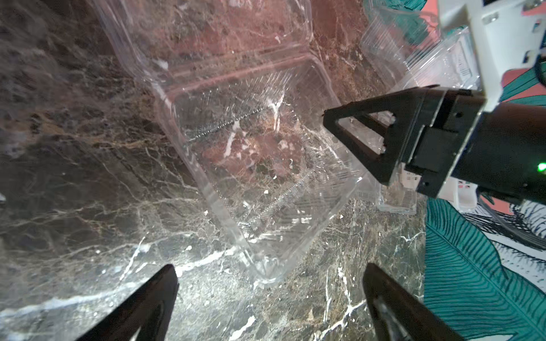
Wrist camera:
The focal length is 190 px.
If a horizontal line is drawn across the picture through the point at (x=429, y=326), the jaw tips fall above it.
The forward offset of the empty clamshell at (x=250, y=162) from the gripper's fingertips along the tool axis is 125mm.
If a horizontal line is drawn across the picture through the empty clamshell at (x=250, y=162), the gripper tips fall below it.
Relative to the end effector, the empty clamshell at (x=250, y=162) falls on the left.
